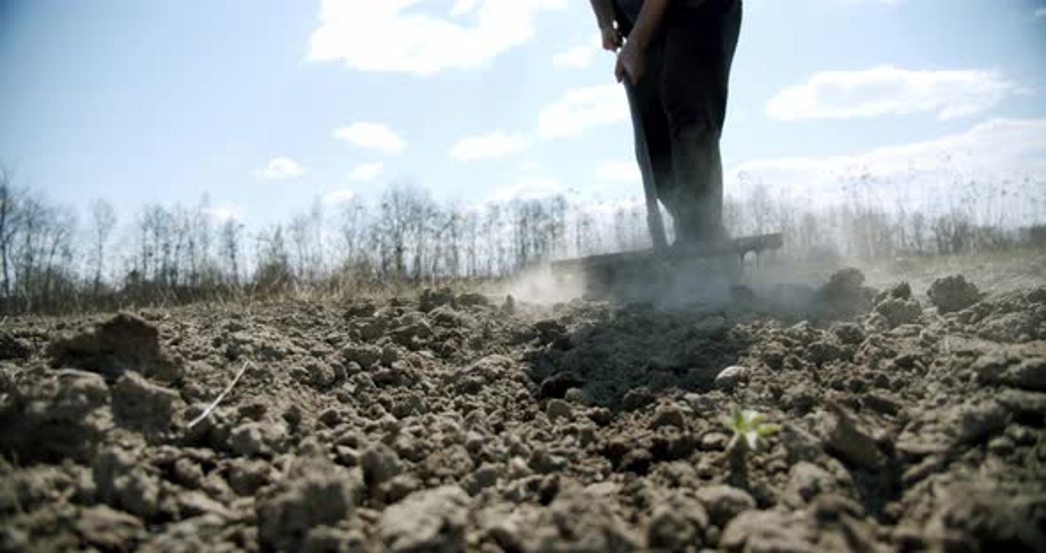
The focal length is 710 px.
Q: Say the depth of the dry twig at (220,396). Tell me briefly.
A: That's 681 mm.
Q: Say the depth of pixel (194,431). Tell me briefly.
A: That's 631 mm.
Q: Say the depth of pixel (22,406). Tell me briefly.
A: That's 593 mm.
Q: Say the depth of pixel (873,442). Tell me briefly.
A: That's 558 mm.
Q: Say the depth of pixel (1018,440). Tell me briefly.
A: That's 531 mm.
